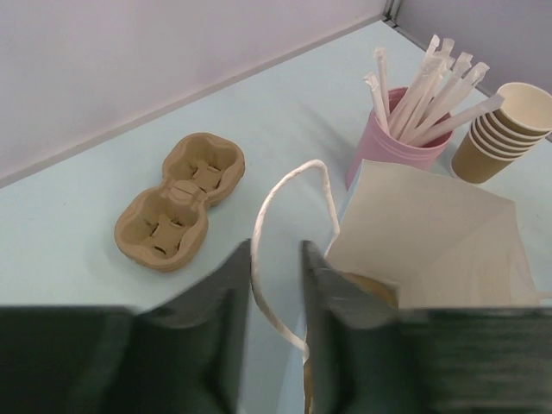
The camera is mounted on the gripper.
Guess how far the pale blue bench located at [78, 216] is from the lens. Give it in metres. 0.499 m
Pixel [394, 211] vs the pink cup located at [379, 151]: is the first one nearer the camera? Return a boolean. True
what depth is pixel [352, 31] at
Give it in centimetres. 78.0 cm
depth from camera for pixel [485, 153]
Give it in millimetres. 488 mm
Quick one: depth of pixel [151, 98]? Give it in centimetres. 60.6 cm
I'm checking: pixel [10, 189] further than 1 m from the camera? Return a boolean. False
